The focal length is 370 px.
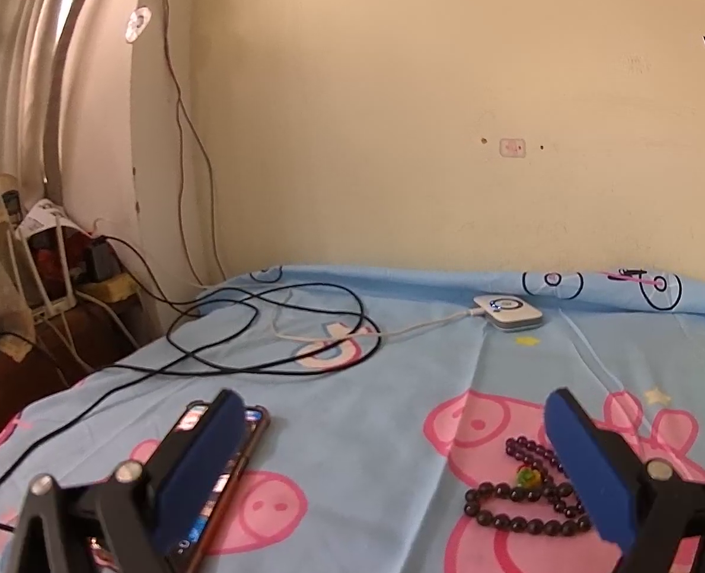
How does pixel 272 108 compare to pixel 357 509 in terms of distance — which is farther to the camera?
pixel 272 108

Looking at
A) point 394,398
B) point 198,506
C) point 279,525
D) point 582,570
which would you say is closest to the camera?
point 198,506

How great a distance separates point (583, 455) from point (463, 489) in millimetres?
132

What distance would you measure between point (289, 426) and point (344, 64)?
1.593 feet

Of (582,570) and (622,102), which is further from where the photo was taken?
(622,102)

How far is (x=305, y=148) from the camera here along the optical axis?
1.781 feet

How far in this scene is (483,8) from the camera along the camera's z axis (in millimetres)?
367

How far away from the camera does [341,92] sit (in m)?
0.49

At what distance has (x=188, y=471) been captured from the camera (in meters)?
0.07

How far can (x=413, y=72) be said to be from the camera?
1.441ft

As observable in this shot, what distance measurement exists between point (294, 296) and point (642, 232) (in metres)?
0.50

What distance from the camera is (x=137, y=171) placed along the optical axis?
535 millimetres

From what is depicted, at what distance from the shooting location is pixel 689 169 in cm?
30.8

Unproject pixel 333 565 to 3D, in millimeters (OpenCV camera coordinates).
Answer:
(-14, 137, 142)

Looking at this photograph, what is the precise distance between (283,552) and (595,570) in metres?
0.16

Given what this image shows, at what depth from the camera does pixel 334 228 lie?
56.3cm

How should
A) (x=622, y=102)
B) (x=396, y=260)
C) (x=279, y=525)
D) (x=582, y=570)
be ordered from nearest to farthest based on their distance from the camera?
(x=582, y=570), (x=279, y=525), (x=622, y=102), (x=396, y=260)

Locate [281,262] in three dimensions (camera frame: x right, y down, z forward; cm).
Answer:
(-12.2, -4.2, 62.4)

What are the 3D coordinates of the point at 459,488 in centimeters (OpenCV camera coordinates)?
(6.0, 11.7, 18.2)

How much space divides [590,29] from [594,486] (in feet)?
1.72

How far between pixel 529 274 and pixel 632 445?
28.0cm

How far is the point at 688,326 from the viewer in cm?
29.8
